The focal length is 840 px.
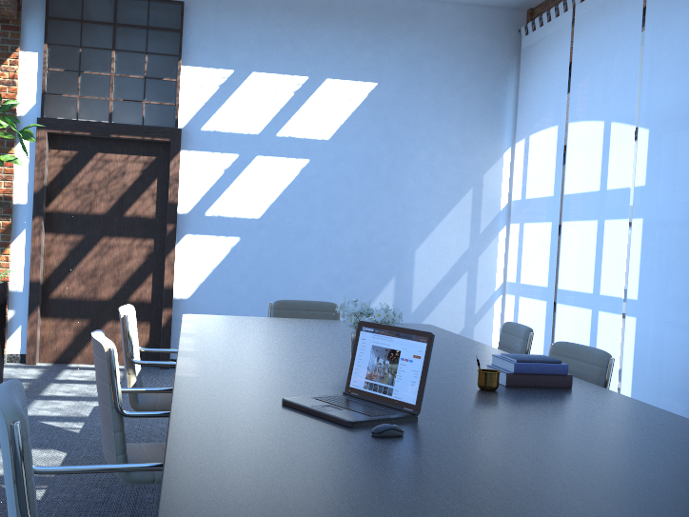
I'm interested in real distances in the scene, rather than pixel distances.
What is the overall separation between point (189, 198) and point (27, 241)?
1654 millimetres

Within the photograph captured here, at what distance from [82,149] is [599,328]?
5.23 metres

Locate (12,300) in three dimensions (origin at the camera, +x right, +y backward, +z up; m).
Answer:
(-3.29, -8.31, -0.42)

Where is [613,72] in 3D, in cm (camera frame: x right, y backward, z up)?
(222, -704, 153)

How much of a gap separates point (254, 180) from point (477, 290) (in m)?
2.67

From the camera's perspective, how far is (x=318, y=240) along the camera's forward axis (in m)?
8.84

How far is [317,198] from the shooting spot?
29.0ft

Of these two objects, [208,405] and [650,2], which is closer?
[208,405]

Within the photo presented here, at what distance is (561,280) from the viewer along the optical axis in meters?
7.77

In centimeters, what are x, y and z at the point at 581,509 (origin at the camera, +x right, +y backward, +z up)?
(52, -183, -55)

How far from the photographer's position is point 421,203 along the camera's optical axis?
356 inches

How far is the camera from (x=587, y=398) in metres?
3.31

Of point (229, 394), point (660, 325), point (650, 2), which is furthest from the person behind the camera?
point (650, 2)

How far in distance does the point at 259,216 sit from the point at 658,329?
418cm

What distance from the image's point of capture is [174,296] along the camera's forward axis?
28.2 feet

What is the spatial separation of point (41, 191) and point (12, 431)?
6759 millimetres

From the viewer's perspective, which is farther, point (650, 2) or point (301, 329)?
point (650, 2)

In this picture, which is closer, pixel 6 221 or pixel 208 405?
pixel 208 405

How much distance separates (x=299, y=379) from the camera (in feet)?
11.0

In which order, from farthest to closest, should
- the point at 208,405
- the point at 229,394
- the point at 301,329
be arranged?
the point at 301,329 > the point at 229,394 > the point at 208,405

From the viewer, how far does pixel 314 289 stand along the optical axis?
8.85m

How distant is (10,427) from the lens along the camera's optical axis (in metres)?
1.95

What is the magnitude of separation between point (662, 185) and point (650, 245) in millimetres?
453
